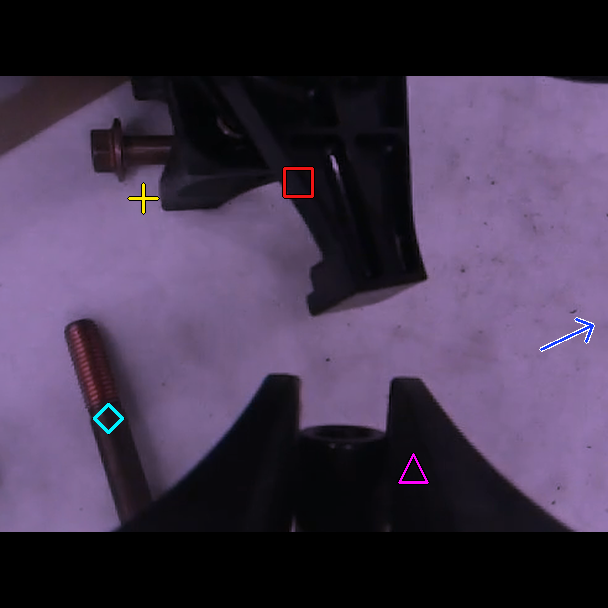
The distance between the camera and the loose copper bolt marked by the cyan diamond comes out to 18.3 centimeters.
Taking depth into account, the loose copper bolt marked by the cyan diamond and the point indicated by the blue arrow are 16.8 centimeters apart.
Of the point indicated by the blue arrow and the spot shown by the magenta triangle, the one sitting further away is the point indicated by the blue arrow.
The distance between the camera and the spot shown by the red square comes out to 12.2 centimeters.
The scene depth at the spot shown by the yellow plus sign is 20.9 centimeters.
